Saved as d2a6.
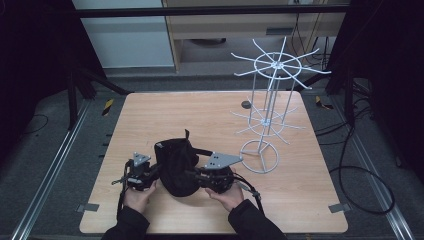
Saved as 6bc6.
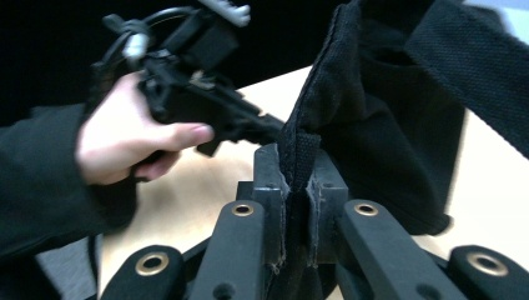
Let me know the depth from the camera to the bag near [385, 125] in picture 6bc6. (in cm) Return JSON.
{"value_cm": 13.7}

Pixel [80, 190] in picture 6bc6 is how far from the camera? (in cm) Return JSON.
{"value_cm": 20.8}

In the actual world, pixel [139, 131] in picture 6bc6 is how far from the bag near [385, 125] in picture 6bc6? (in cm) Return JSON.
{"value_cm": 16.1}

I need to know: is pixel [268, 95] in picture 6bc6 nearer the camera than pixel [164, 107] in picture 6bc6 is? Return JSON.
{"value": false}

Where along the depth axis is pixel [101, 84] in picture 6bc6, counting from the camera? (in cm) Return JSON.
{"value_cm": 21.0}

